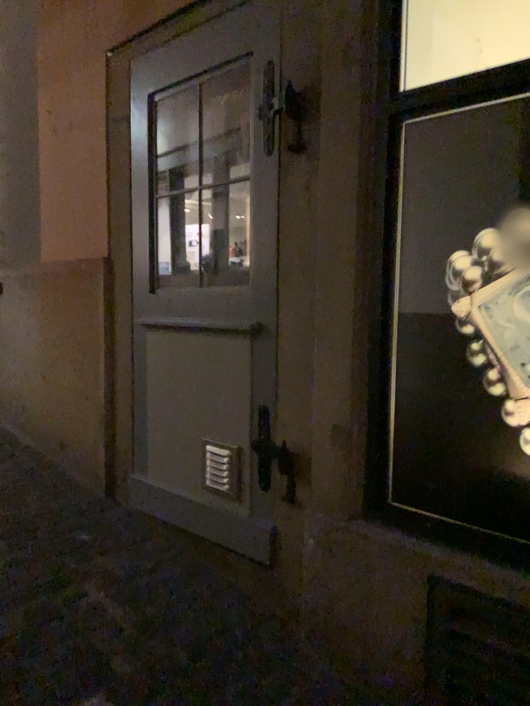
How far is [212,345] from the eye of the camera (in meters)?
2.17

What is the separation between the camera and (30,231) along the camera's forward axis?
3.42 metres

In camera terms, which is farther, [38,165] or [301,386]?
[38,165]

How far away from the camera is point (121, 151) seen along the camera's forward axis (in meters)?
2.56

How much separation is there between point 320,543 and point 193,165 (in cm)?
149

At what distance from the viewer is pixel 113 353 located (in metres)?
2.66

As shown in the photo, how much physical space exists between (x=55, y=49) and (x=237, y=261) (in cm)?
168

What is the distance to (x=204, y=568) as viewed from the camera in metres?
2.19

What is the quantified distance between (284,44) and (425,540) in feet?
5.08

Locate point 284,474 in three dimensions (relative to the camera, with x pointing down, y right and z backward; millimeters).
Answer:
(432, 68, -1965)

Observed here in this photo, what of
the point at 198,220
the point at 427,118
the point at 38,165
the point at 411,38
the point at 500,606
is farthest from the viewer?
the point at 38,165

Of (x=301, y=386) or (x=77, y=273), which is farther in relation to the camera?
(x=77, y=273)

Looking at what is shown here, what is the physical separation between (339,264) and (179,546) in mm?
1313

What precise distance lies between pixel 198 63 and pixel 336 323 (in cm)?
117

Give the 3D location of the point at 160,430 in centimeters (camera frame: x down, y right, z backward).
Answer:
(35, -43, -243)

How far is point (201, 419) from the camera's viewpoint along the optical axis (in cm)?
224

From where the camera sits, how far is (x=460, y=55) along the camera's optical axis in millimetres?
2123

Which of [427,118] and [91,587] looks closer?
[427,118]

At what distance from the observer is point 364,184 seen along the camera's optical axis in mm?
1667

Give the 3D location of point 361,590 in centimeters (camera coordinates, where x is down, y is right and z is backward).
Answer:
(70, 28, -169)

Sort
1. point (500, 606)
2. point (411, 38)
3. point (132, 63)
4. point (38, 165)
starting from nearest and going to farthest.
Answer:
1. point (500, 606)
2. point (411, 38)
3. point (132, 63)
4. point (38, 165)

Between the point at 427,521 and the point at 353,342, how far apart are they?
1.76ft

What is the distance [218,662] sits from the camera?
173cm
